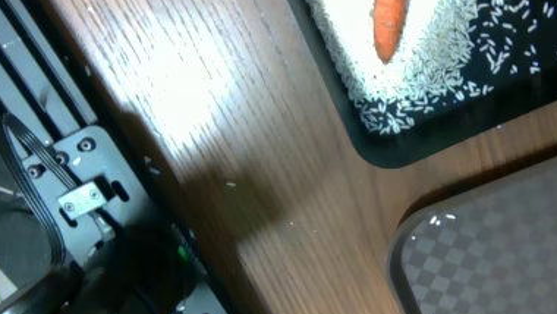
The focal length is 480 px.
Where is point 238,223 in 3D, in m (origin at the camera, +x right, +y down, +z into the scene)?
(-0.028, 0.049, 0.353)

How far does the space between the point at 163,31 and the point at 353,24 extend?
0.399 feet

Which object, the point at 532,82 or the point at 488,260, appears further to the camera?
the point at 488,260

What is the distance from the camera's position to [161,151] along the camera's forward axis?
341mm

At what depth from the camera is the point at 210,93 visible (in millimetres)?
327

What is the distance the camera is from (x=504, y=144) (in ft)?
1.038

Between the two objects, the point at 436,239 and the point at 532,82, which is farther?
the point at 436,239

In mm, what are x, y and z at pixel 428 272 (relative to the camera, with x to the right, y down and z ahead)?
(114, 87, 348)

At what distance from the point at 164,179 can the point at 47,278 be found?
12.7 cm

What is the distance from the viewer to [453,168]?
12.80 inches

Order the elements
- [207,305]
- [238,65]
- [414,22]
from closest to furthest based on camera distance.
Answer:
[414,22], [238,65], [207,305]

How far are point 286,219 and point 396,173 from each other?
86mm

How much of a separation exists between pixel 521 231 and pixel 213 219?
227 mm

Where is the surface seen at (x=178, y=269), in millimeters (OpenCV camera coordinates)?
(-68, 78, 340)

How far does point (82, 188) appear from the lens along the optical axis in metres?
0.318

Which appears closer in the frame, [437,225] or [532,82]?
[532,82]

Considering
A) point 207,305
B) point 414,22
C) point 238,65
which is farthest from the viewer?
point 207,305

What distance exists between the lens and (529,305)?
348mm

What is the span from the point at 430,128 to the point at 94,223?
0.228 meters

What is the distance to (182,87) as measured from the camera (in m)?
0.327

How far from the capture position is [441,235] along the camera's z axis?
1.110 ft

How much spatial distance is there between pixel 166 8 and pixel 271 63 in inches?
2.90

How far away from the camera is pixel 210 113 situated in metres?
0.331
